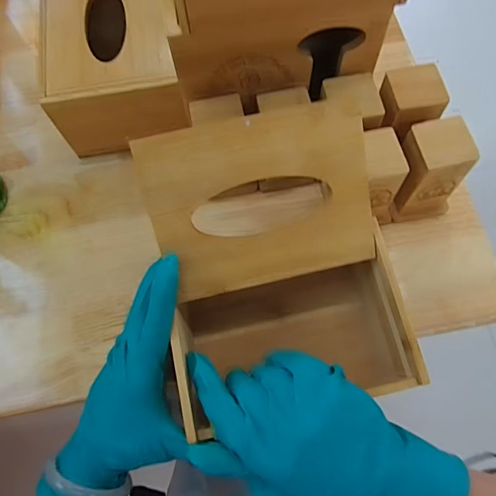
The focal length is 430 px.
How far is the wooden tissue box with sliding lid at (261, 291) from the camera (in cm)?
31.1
